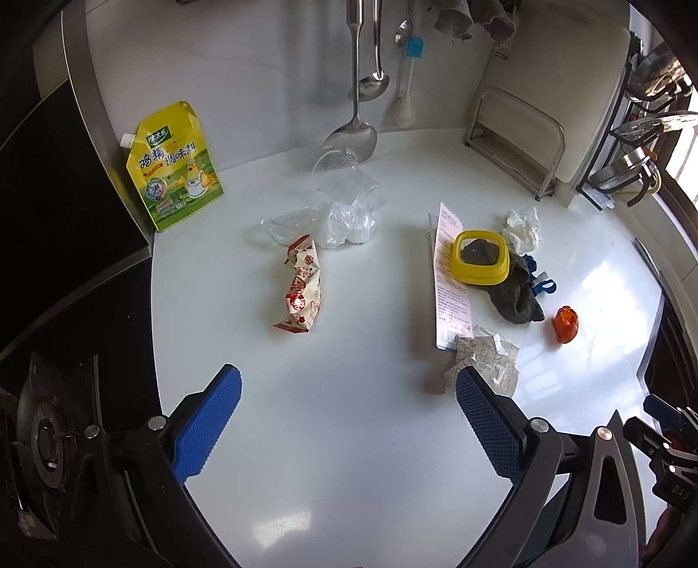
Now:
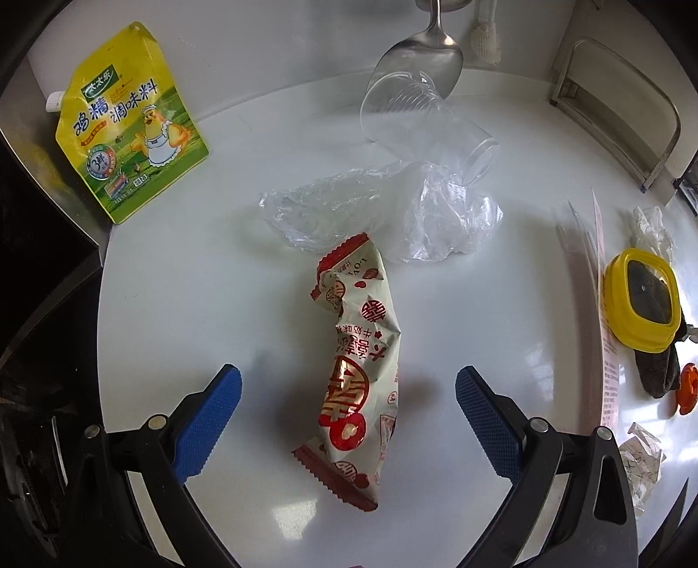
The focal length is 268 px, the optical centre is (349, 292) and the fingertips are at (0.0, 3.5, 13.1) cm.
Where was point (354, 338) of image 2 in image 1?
[301, 270]
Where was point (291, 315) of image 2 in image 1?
[275, 272]
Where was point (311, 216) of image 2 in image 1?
[285, 229]
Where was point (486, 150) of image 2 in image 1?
[372, 191]
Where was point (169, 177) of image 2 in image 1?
[198, 205]
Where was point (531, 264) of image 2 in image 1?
[400, 247]
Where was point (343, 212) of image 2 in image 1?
[300, 227]
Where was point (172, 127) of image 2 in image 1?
[203, 174]
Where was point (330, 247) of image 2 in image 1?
[293, 241]
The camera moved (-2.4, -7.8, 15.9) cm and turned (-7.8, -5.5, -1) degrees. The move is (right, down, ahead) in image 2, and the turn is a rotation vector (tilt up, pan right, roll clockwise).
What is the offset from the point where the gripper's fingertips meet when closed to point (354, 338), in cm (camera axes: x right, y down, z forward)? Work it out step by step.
Match in image 1: (301, 270)
Lens distortion: small
Corrected for the turn = (301, 270) rotated by (7.8, 5.5, 1) degrees = (327, 232)
Parallax in y = 232 - 338 = -106 px
Pixels from centre = 232 - 292 = -60 px
Depth = (focal length × move down - pixels from centre × move ahead) / parallax = (268 × (-7.8) - (-60) × 15.9) / (-106) = (-2090.4 - (-954)) / (-106) = -1136.4 / (-106) = 10.7 cm
Right of the camera = (x - centre x) × depth / focal length = (354 - 349) × 10.7 / 268 = 0.2 cm
Down from the camera = (y - centre y) × depth / focal length = (338 - 292) × 10.7 / 268 = 1.8 cm
Offset = (right, down, depth) - fingertips = (0.2, 1.8, 10.7) - (0.0, 3.5, 13.1) = (0.2, -1.7, -2.4) cm
Would the fingertips close on that exact spot? no
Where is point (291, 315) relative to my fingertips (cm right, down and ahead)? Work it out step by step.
Match in image 1: (275, 272)
Lens distortion: small
Corrected for the turn = (275, 272) rotated by (7.8, 5.5, 1) degrees = (302, 234)
Parallax in y = 234 - 315 = -81 px
Pixels from centre = 234 - 292 = -58 px
Depth = (focal length × move down - pixels from centre × move ahead) / parallax = (268 × (-7.8) - (-58) × 15.9) / (-81) = (-2090.4 - (-922.2)) / (-81) = -1168.2 / (-81) = 14.4 cm
Right of the camera = (x - centre x) × depth / focal length = (291 - 349) × 14.4 / 268 = -3.1 cm
Down from the camera = (y - centre y) × depth / focal length = (315 - 292) × 14.4 / 268 = 1.2 cm
Offset = (right, down, depth) - fingertips = (-3.1, 1.2, 14.4) - (0.0, 3.5, 13.1) = (-3.1, -2.3, 1.3) cm
Would the fingertips close on that exact spot? no
